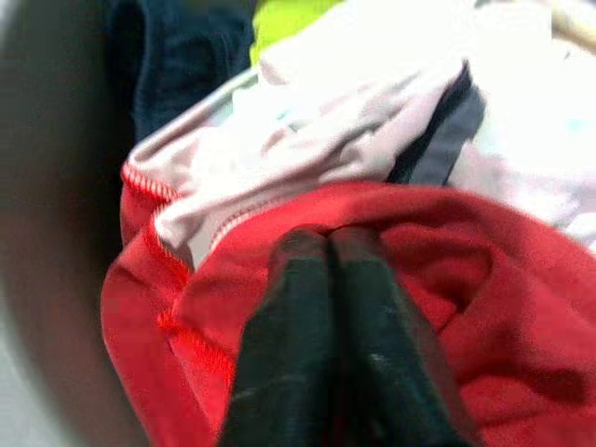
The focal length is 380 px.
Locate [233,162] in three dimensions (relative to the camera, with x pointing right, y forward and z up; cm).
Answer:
(-2.0, 11.4, 1.9)

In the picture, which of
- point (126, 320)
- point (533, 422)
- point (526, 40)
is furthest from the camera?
point (526, 40)

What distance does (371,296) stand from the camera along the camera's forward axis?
0.203 feet

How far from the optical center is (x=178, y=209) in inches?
4.30

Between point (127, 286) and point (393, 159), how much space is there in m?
0.089

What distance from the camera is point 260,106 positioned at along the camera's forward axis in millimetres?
125

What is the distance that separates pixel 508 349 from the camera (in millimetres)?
82

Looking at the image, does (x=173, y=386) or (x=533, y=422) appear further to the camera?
(x=173, y=386)

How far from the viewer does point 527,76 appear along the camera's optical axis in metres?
0.129

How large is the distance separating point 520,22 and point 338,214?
0.120 m

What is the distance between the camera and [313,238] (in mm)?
97

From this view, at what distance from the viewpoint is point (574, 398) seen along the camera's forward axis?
79 mm

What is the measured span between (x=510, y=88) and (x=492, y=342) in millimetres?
89

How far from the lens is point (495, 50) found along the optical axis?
135 mm

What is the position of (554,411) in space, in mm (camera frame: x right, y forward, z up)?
(55, 81, -40)

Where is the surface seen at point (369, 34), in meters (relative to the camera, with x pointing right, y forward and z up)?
(0.026, 0.139, 0.071)

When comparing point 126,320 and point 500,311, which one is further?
point 126,320

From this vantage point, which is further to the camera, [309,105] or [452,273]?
[309,105]

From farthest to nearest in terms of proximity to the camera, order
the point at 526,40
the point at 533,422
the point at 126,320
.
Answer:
the point at 526,40
the point at 126,320
the point at 533,422

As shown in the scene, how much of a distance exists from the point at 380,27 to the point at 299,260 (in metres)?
0.109

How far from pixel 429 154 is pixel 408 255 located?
34mm

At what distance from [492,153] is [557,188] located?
21 mm

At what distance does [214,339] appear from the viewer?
0.113 m
